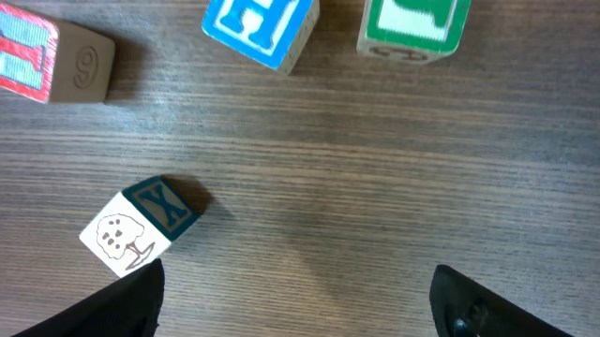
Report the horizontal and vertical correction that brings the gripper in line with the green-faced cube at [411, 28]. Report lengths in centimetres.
3.7 cm to the right / 7.1 cm up
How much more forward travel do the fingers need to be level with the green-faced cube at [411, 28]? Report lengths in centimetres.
Approx. 3.6 cm
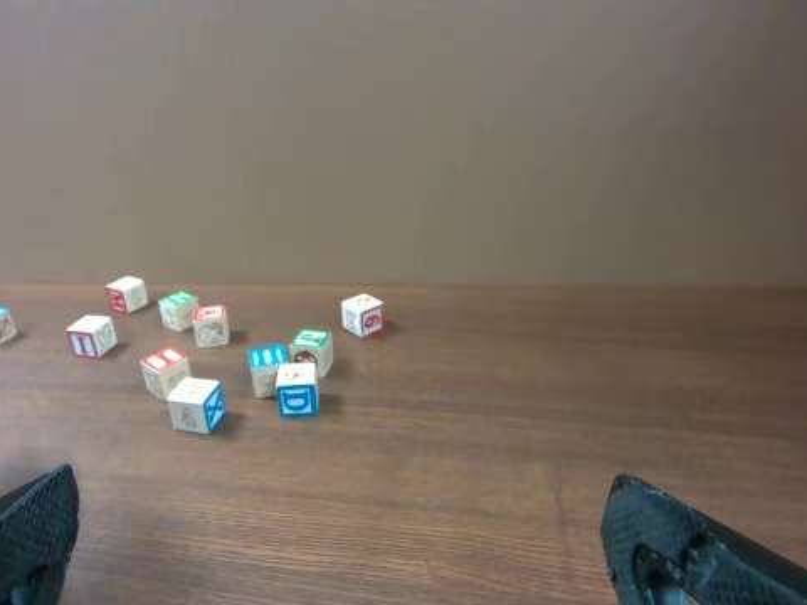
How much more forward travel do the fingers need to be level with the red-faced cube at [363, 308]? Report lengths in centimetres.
Approx. 39.1 cm
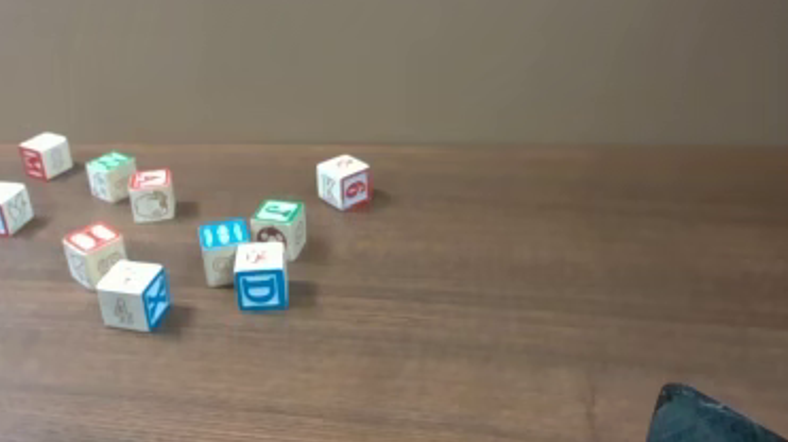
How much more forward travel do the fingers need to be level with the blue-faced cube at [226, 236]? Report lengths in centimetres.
Approx. 30.7 cm
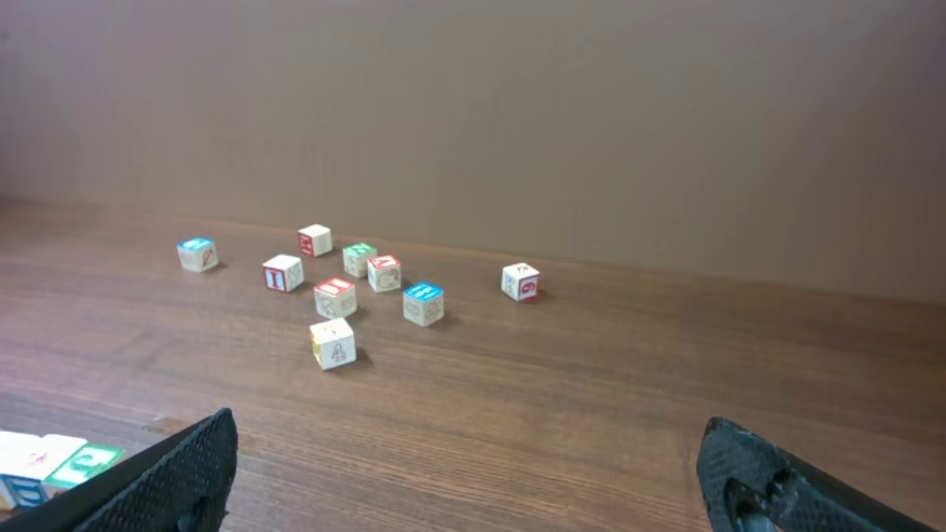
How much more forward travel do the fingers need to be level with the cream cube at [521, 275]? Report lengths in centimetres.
Approx. 39.5 cm
